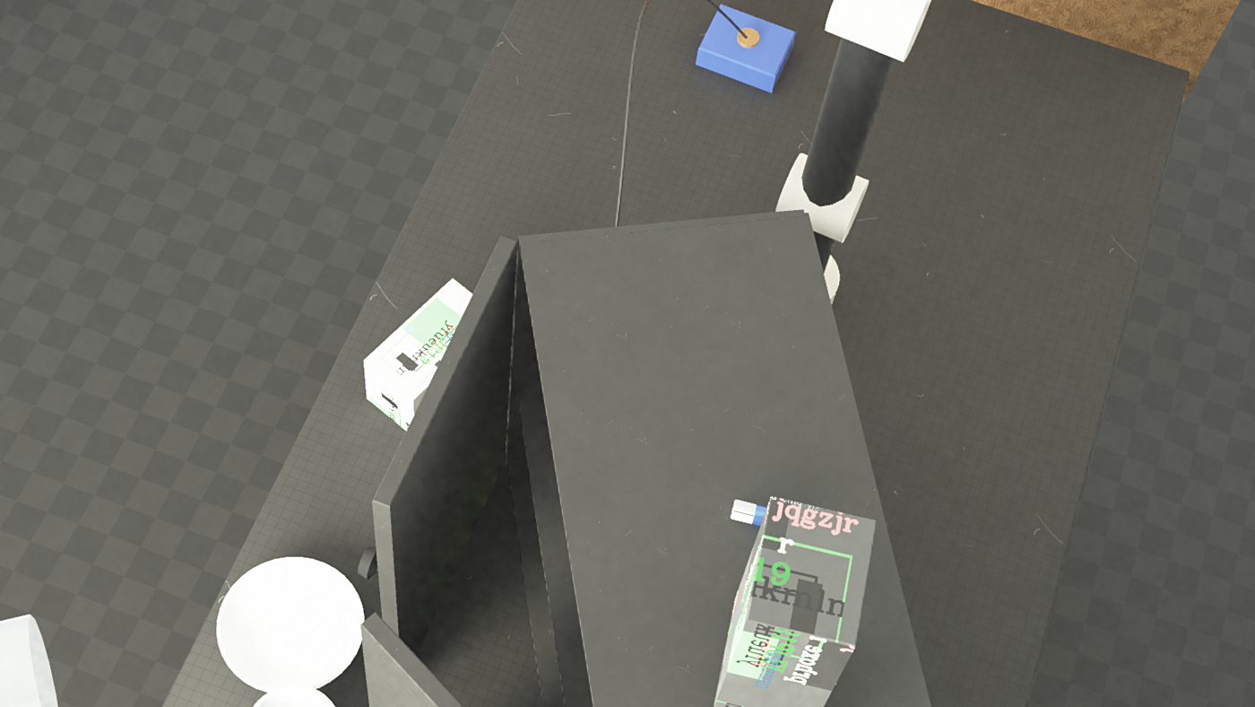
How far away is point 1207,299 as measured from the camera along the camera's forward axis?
3012 millimetres

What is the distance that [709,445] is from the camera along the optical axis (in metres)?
1.398

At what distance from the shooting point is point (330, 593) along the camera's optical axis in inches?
67.56

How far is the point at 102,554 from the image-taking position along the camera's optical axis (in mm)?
2652

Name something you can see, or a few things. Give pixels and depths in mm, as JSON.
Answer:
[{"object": "box", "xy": [796, 607], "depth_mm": 1155}]

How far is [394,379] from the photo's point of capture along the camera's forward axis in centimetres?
175.9

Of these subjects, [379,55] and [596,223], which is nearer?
[596,223]

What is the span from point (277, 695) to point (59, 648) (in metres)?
1.082

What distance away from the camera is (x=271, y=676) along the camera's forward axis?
168.3 cm

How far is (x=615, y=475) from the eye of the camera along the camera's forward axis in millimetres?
1380

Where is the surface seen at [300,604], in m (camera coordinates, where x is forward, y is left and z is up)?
(1.723, 0.298, -0.229)

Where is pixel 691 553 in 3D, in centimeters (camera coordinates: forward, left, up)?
(135.5, -4.6, -14.3)

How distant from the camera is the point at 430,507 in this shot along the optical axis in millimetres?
1512

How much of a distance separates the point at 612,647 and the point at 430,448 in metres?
0.221

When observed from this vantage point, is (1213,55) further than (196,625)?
Yes

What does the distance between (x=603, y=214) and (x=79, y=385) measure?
1.145 meters

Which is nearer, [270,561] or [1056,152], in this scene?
[270,561]

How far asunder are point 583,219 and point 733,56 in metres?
0.256
